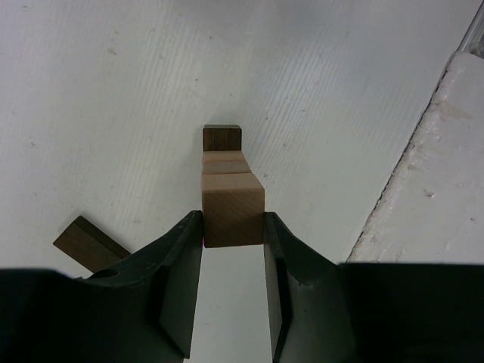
Test item: indicate whether the dark brown block at pixel <83, 241> is located left or right of the gripper.
Left.
How far is it, along the gripper's heading, from the fingertips to the light tan wood block at pixel <232, 197>? (Unit: centimeters)
0.7 centimeters.
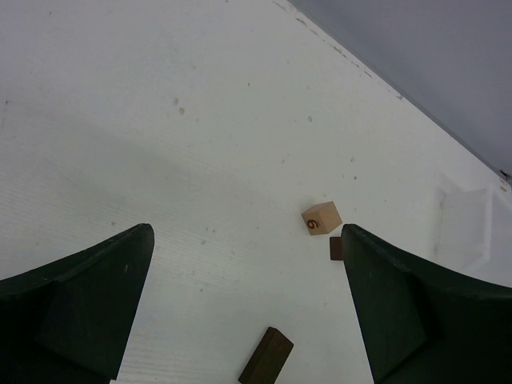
Test item: indicate whether the numbered tan cube at pixel <322, 219> is located left or right of the gripper.
Right.
How far is it, along the gripper's heading, from the fingertips to the numbered tan cube at pixel <322, 219>? (Unit: centimeters)
14.0 centimeters.
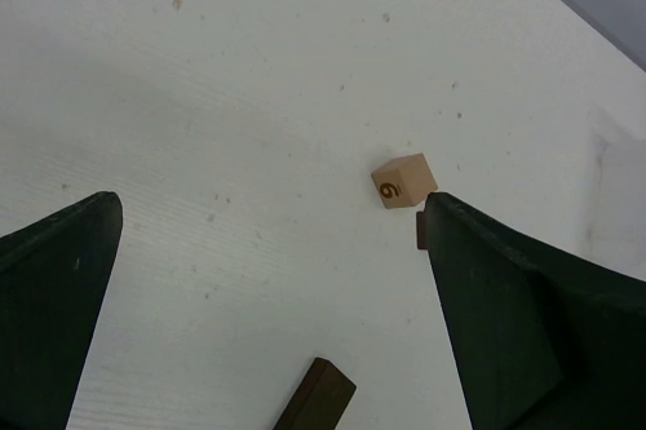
Test item: indicate whether the tan cube at pixel <406, 182> is located left or right of the gripper.
Right.
How far is it, along the gripper's heading, from the fingertips to the tan cube at pixel <406, 182>? (Unit: centimeters)
13.8 centimeters.
